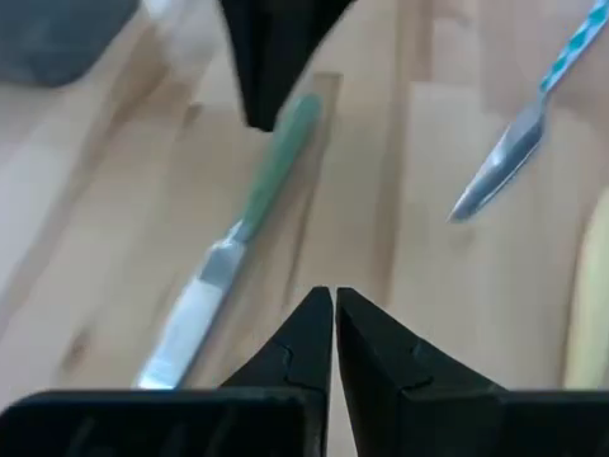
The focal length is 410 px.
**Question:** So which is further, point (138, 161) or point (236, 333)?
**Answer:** Point (138, 161).

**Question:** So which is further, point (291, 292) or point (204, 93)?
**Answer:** Point (204, 93).

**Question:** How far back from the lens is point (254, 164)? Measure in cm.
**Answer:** 22.4cm.

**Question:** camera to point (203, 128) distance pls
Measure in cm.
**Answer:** 23.9cm.

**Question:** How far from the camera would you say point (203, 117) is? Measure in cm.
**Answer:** 24.4cm.

